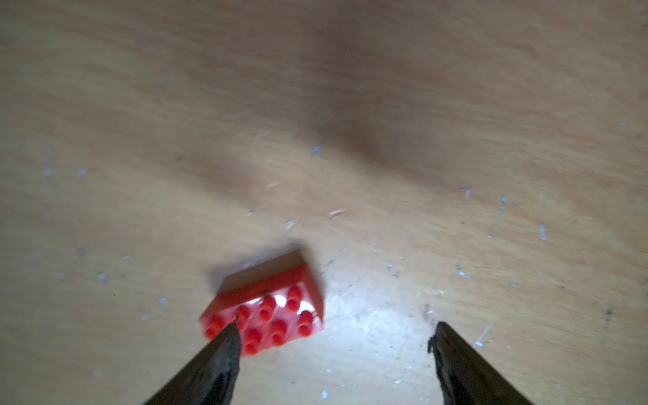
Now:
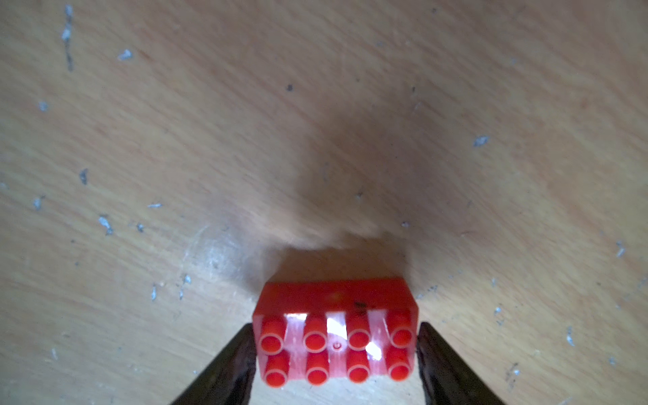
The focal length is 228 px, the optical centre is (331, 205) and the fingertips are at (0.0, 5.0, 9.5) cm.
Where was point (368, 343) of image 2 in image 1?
[271, 315]
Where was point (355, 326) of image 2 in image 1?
[261, 306]
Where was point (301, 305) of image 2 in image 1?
[231, 303]
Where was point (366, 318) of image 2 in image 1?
[271, 299]
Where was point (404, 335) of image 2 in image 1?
[293, 304]
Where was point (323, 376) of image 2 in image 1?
[252, 347]
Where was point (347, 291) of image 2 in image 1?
[261, 285]
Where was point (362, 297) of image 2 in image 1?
[269, 283]
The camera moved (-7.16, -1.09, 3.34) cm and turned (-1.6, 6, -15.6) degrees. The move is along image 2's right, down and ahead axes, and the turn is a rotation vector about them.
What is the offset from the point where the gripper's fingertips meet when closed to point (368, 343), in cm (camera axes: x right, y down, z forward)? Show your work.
Same point in image 1: (271, 315)
Lens distortion: small
Without the rotation = (271, 315) rotated by (1.6, -6, 15.6) degrees = (218, 288)
Disparity in x = 218 - 368 = -150 px
Pixels from centre = 218 - 331 = -113 px
Depth = (focal length * move right - pixels from centre * move ahead) / disparity = (228 * (-7.16) - (-113) * 3.34) / (-150) = (-1632.48 - (-377.42)) / (-150) = -1255.06 / (-150) = 8.4 cm
Right of the camera: about 1.3 cm
Down from the camera: about 4.7 cm
From the fingertips = (right, down, depth) - fingertips = (1.3, 4.7, 8.4) - (0.0, 5.0, 9.5) = (1.3, -0.3, -1.1) cm
Between the fingers? yes
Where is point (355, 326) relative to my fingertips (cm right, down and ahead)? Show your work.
Same point in image 1: (261, 306)
Lens distortion: small
Without the rotation = (261, 306) rotated by (1.6, -6, 15.6) degrees = (210, 276)
Disparity in x = 210 - 355 = -145 px
Pixels from centre = 210 - 331 = -121 px
Depth = (focal length * move right - pixels from centre * move ahead) / disparity = (228 * (-7.16) - (-121) * 3.34) / (-145) = (-1632.48 - (-404.14)) / (-145) = -1228.34 / (-145) = 8.5 cm
Right of the camera: about 0.9 cm
Down from the camera: about 4.2 cm
From the fingertips = (right, down, depth) - fingertips = (0.9, 4.2, 8.5) - (0.0, 5.0, 9.5) = (0.9, -0.8, -1.0) cm
Between the fingers? maybe
